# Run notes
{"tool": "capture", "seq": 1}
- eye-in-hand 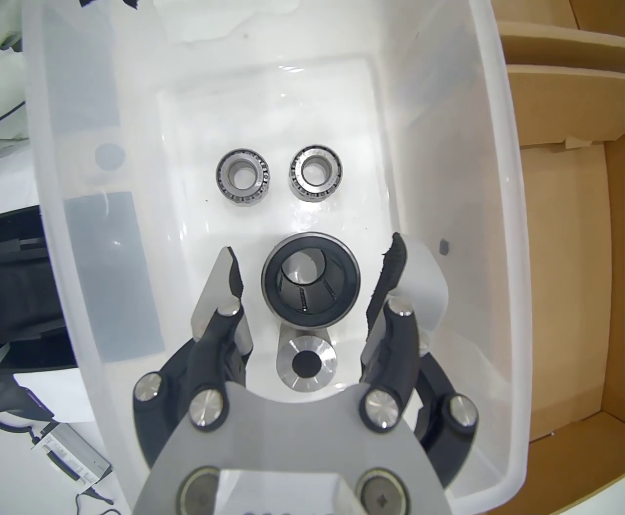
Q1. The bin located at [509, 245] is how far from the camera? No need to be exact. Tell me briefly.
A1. 9 centimeters from the camera.

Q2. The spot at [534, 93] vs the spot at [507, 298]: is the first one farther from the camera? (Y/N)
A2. Y.

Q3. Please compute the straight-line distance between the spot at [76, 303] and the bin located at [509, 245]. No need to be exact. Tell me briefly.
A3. roughly 18 centimeters

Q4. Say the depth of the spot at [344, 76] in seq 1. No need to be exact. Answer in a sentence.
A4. It's roughly 17 centimeters from the lens.

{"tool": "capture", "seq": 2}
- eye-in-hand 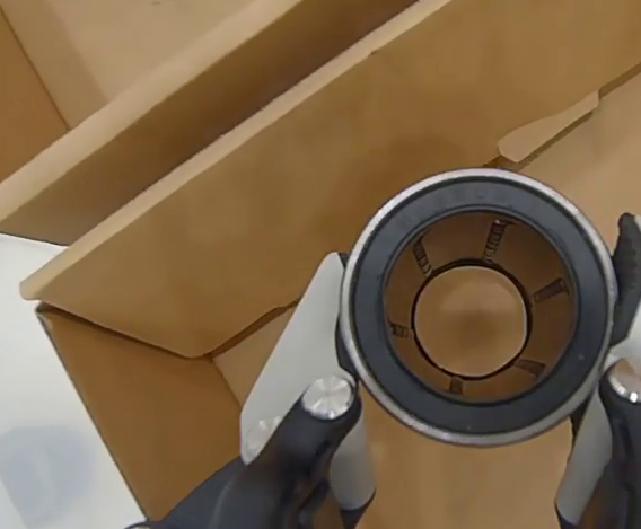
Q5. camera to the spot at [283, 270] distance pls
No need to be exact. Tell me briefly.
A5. Roughly 18 centimeters.

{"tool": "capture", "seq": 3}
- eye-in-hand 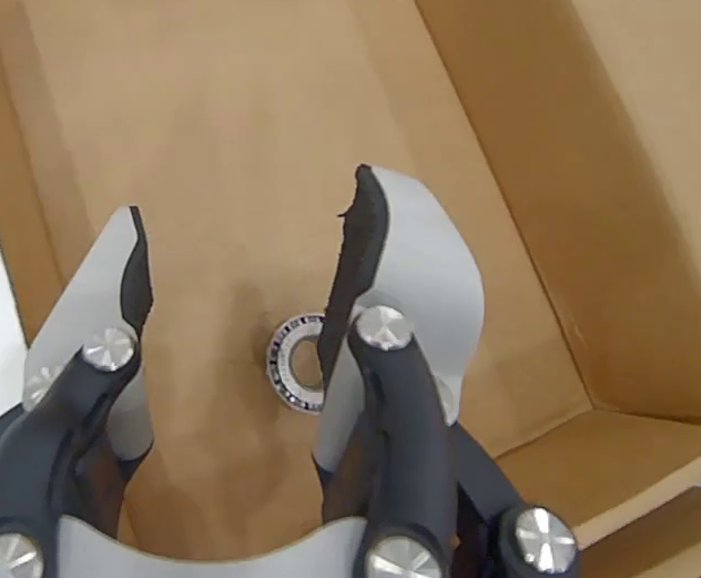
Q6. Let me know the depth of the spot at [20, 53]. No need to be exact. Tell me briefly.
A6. Maybe 19 centimeters.

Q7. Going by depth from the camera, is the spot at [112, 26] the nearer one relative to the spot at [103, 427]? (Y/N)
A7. N.

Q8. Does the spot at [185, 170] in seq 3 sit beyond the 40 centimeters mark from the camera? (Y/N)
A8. N.

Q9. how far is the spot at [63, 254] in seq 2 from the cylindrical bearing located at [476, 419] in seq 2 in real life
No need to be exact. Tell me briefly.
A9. About 11 centimeters, straight-line.

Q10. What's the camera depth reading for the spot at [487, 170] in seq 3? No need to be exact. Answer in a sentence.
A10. I'd estimate 25 centimeters.

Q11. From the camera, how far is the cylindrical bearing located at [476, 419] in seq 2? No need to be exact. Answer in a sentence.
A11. It's 9 centimeters away.

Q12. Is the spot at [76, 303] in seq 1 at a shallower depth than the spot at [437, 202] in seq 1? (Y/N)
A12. Y.

